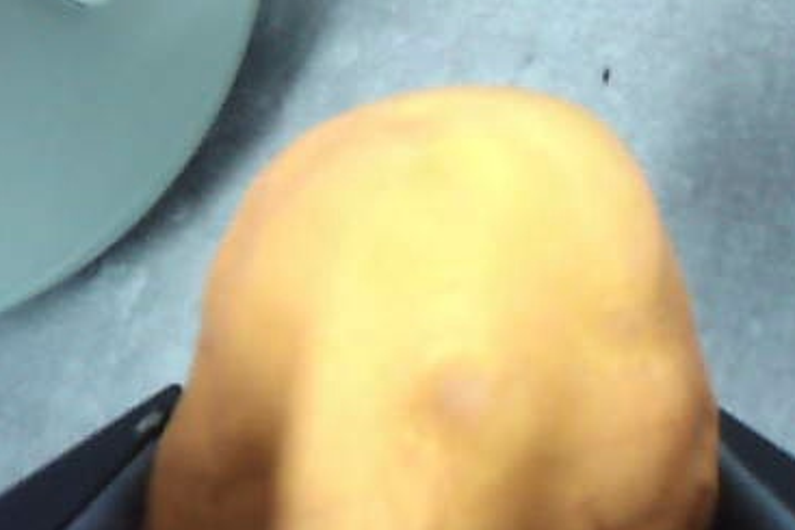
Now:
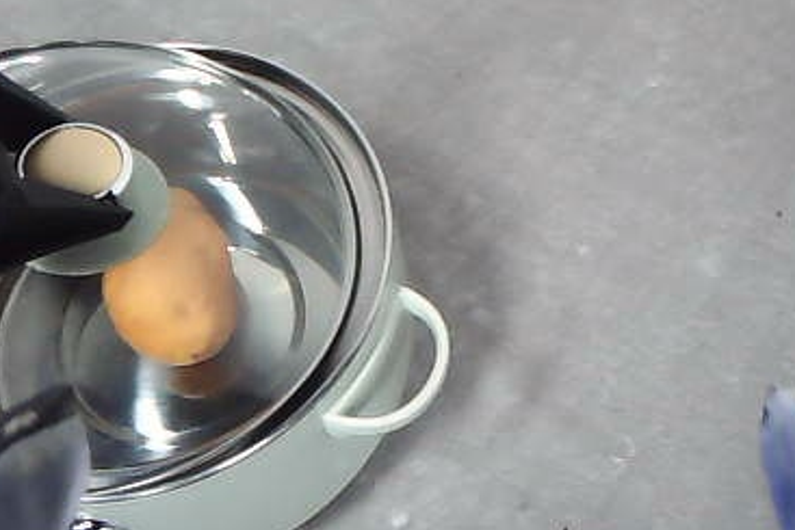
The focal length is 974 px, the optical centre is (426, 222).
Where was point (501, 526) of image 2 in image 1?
hidden
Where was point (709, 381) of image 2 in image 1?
out of view
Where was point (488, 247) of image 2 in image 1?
out of view
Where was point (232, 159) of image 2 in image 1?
out of view
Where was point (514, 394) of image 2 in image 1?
out of view
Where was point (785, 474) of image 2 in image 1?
on the gripper
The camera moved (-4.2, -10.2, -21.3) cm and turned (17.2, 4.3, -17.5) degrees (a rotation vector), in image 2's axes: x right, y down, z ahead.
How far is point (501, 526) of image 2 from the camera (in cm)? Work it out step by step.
Same point in image 1: hidden, so can't triangulate
Estimated depth: about 50.8 cm
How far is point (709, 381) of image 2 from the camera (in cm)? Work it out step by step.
Same point in image 1: out of view, so can't triangulate
Estimated depth: about 54.4 cm
